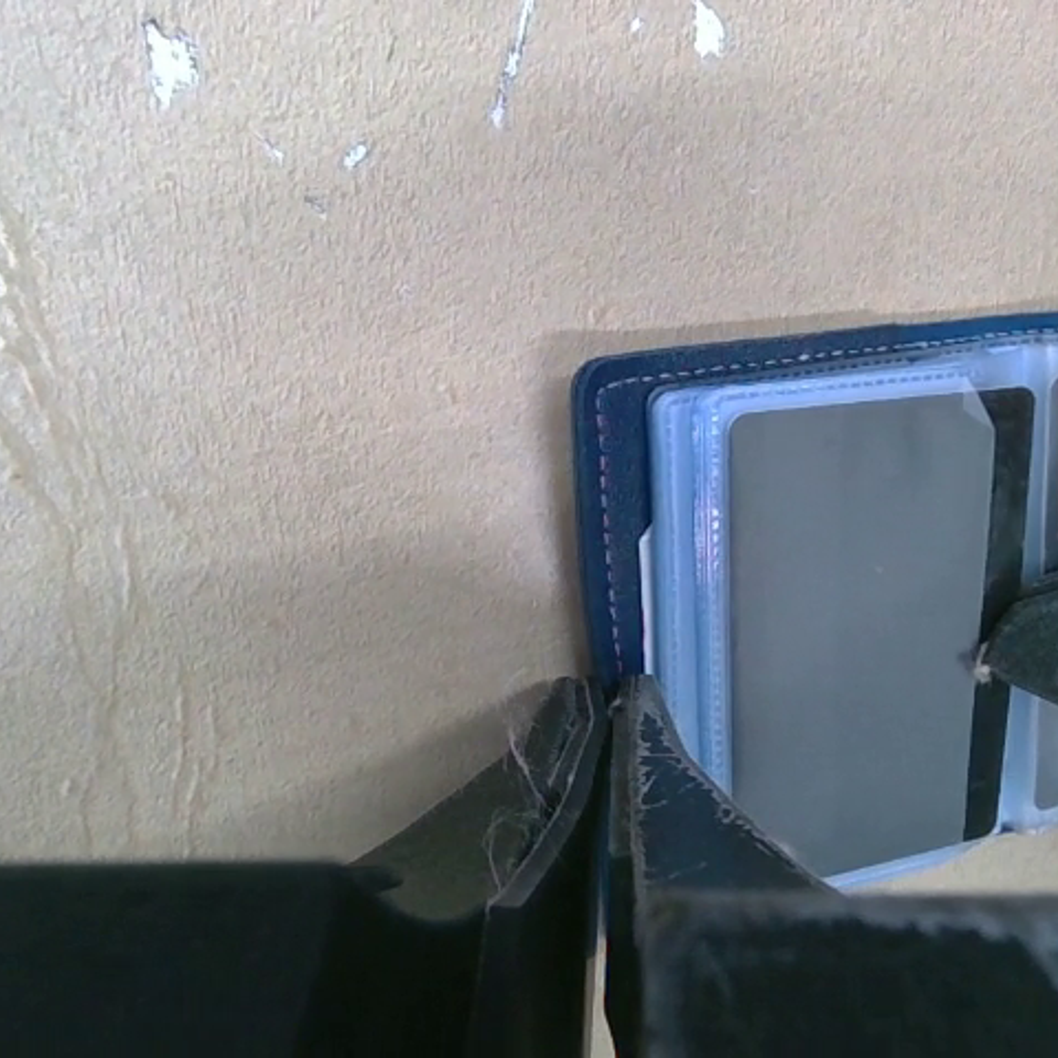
Operator: Pushing the grey card seen at column 856, row 519 from its right side in the image, would it travel toward the middle or the edge of the photo?
A) the edge
B) the middle
Robot: B
Operator: Which way, left or right, should the grey card seen at column 856, row 519 be pushed, as seen from the camera, to bring it to the middle of the picture?
A) right
B) left
Robot: B
